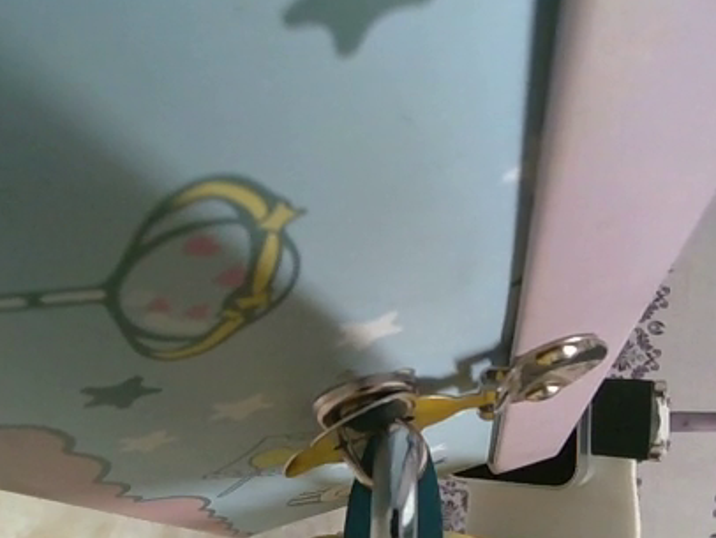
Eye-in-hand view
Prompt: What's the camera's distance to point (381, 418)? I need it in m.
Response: Somewhere near 0.084 m.

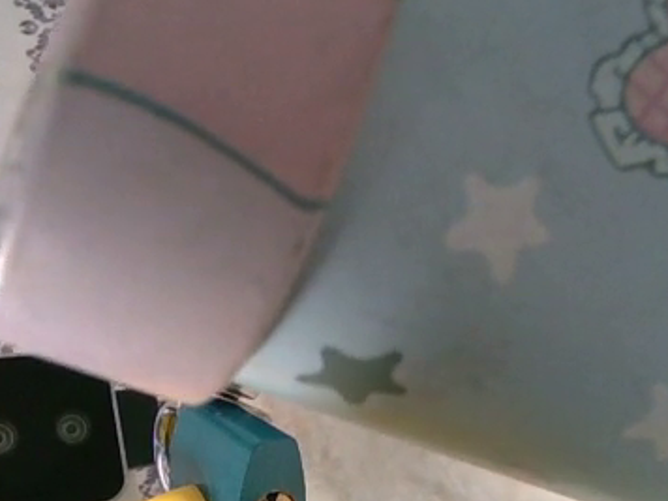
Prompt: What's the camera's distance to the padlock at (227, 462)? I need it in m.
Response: Somewhere near 0.104 m.

